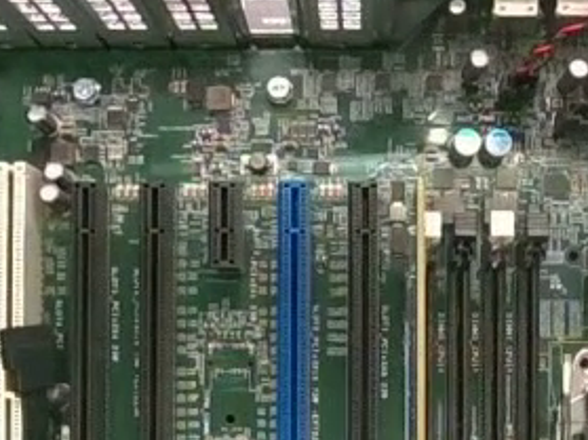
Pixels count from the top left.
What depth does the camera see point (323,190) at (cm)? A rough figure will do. 26 cm
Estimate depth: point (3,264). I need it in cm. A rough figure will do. 24 cm
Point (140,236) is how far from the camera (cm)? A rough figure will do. 25 cm
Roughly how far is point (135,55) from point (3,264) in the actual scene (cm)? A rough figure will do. 8 cm
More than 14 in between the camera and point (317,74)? No
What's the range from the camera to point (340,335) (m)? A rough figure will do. 0.25 m
